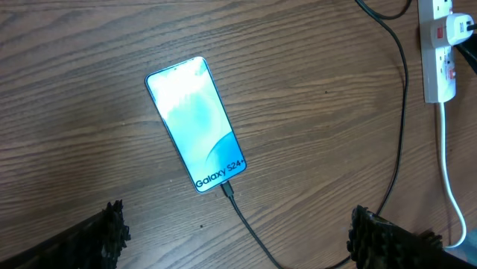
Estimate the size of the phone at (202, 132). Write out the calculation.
Real size ≈ 15.7 cm
Edge pixels: (172, 66), (224, 181)
Size in pixels = sqrt((224 - 172)^2 + (181 - 66)^2) = 126 px
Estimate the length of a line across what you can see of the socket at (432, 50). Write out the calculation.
Real size ≈ 5.2 cm
Edge pixels: (421, 51), (451, 50)
Size in pixels = sqrt((451 - 421)^2 + (51 - 50)^2) = 30 px
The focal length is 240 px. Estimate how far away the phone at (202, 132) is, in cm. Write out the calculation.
Depth = focal length * real size / size in pixels = 240 * 15.7 / 126 = 29.9 cm
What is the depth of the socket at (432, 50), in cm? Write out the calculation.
Depth = focal length * real size / size in pixels = 240 * 5.2 / 30 = 41.6 cm
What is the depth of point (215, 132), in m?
0.31
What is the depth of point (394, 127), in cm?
44.8
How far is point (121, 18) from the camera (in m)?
0.27
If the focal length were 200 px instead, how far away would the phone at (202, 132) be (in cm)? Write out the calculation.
Depth = focal length * real size / size in pixels = 200 * 15.7 / 126 = 24.9 cm
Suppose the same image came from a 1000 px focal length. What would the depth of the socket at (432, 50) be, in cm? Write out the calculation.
Depth = focal length * real size / size in pixels = 1000 * 5.2 / 30 = 173.3 cm
